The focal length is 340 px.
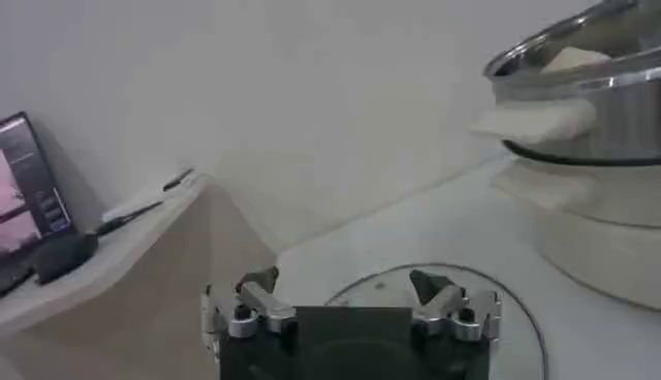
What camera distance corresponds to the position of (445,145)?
643 millimetres

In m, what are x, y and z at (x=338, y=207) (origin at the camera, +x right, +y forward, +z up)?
(0.020, 0.680, -0.033)

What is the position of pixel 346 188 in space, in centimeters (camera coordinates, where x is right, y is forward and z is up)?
(3.6, 66.7, 0.4)

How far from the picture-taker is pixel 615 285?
0.300m

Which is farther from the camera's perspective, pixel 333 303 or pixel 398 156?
pixel 398 156

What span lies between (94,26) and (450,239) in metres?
0.656

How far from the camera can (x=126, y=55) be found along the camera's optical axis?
0.566 metres

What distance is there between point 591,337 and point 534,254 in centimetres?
11.9

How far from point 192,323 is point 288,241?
29.1 centimetres

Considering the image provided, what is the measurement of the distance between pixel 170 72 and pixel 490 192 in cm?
57.2

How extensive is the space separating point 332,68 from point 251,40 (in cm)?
14.2

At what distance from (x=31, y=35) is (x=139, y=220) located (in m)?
0.359

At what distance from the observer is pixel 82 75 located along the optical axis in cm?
57.4

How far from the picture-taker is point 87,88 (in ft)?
1.907

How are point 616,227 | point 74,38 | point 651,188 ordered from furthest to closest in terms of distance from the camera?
point 74,38 > point 616,227 > point 651,188

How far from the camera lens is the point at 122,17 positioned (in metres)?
0.546

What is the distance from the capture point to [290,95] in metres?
0.600

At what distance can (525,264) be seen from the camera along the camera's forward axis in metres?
0.395

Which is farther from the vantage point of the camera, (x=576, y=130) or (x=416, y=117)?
(x=416, y=117)

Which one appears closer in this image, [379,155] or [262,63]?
[262,63]

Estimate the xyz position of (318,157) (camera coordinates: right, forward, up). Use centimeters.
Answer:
(-1.8, 64.2, 6.2)

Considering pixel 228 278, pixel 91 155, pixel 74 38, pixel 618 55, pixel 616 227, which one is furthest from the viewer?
pixel 228 278

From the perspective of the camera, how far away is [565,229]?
1.051 feet
